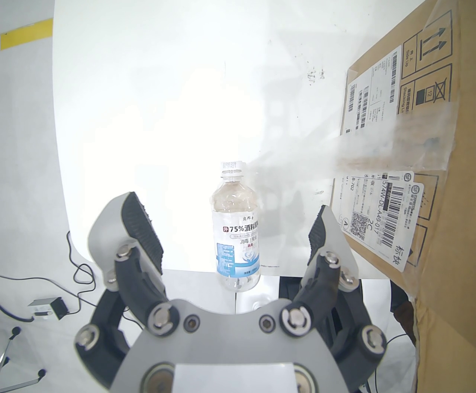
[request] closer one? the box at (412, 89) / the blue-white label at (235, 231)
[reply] the box
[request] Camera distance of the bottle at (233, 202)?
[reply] 215 mm
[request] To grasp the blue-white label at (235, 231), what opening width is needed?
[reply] 55 mm
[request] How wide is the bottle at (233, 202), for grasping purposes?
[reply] 57 mm
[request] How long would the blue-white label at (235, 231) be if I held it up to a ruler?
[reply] 84 mm
